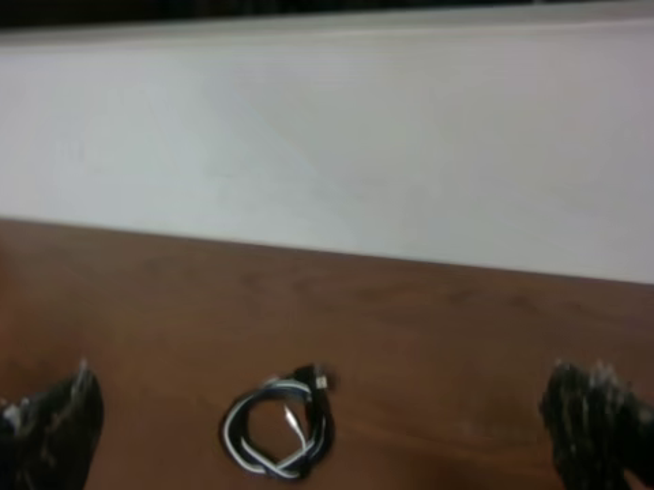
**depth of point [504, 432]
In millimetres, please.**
about 475 mm

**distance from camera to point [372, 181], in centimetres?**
about 69.3 cm

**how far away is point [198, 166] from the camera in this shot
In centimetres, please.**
about 76.6 cm

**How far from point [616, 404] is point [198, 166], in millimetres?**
about 762 mm

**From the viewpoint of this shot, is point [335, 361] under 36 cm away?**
no

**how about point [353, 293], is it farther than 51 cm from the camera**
yes

